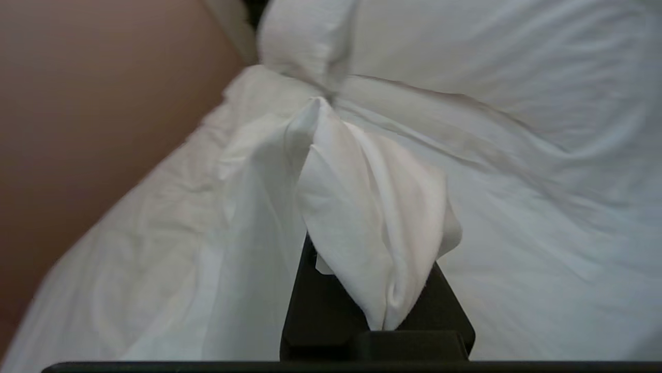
Query: How far away does point <72, 287> sit from the point where this was shot in millimeters? Format: JSON
Result: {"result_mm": 1374}
Query: What depth would a depth sensor at the camera report for point <470, 237> in millimeters? Format: JSON
Result: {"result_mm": 560}
Query: What depth does the camera see point <405, 83> at in millimeters? Format: JSON
Result: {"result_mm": 822}
Query: distance from camera to point <599, 25> in millimeters? Format: JSON
Result: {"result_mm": 418}
Query: Distance from camera to point <131, 66>: does it exceed 800 millimeters? Format: JSON
Result: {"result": true}
Query: Estimate the true distance between point <131, 66> and point <72, 287>. Report lengths in millimeters. Format: JSON
Result: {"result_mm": 1260}
